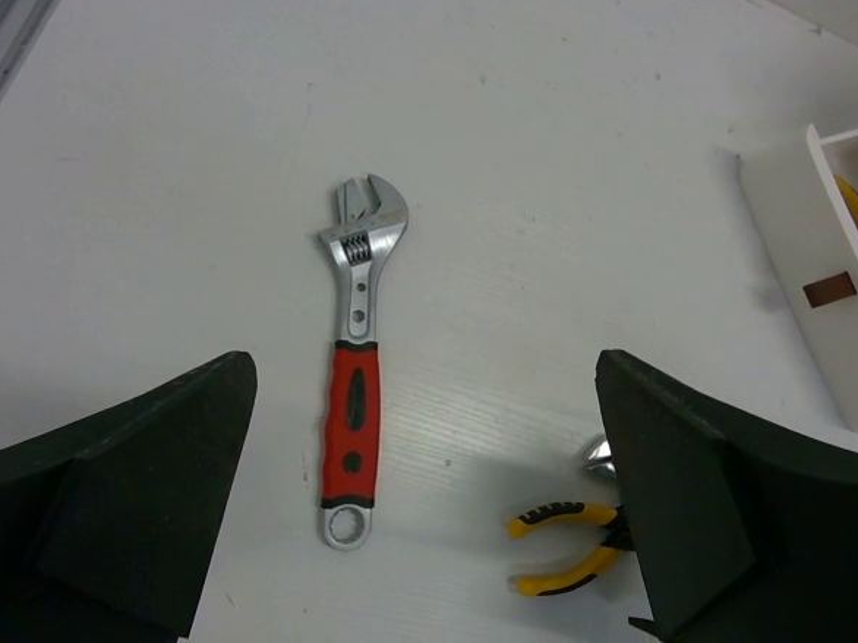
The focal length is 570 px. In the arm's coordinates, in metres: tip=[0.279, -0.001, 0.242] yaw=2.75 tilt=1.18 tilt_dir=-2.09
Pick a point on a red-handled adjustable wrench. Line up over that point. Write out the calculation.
Red-handled adjustable wrench: pixel (357, 394)
Where the gripper would land: (332, 420)
Gap right in the image ≈ 0.016 m
Gap up in the image ≈ 0.017 m
Image right, in the arm's axes = (cos(yaw), sin(yaw)) = (cos(2.75), sin(2.75)) = (-0.924, 0.382)
Image up, in the arm's axes = (-sin(yaw), cos(yaw)) = (-0.382, -0.924)
Move = gap right × image right + gap up × image up = 0.016 × (-0.924, 0.382) + 0.017 × (-0.382, -0.924) = (-0.021, -0.010) m
Target = tip + move = (0.279, -0.001) + (-0.021, -0.010) = (0.258, -0.011) m
Distance to move = √((-0.021)² + (-0.010)²) = 0.023 m
Already lined up (within 0.02 m)? 0.023 ≥ 0.02, so no
